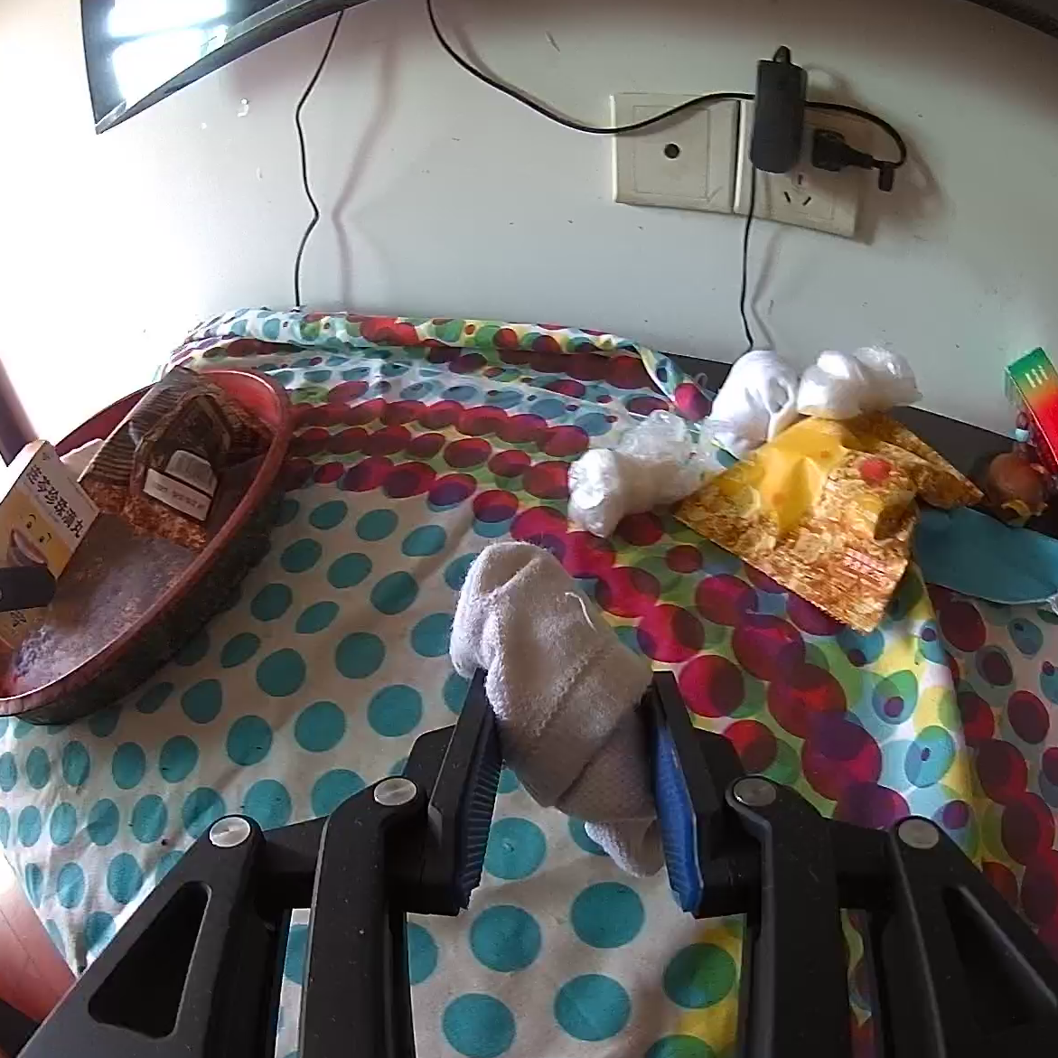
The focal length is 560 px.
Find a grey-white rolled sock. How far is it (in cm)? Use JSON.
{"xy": [547, 670], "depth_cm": 10.4}
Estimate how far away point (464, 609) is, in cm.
11.7
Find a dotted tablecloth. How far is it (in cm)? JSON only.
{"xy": [360, 654], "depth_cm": 23.6}
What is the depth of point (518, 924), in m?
0.156
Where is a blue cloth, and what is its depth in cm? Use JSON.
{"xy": [1027, 555], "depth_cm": 24.8}
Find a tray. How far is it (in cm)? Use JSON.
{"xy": [240, 519], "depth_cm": 24.7}
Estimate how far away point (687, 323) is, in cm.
40.0
